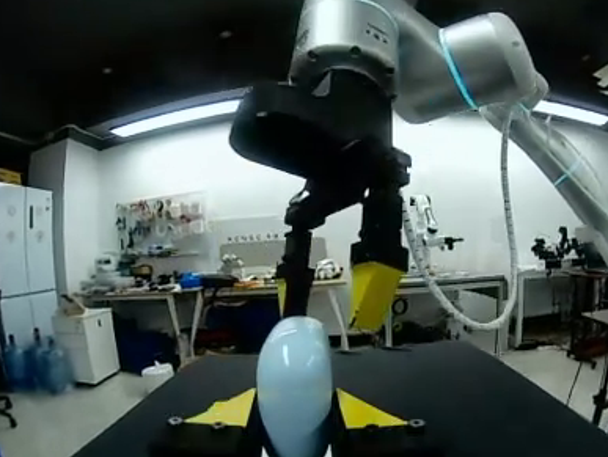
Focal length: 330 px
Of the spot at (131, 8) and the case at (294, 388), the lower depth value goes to the case at (294, 388).
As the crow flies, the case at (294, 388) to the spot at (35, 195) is 3.72 m.
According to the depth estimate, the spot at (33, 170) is 2.98 m from the camera.
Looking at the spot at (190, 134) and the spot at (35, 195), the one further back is the spot at (190, 134).
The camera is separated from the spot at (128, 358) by 2.55 m.
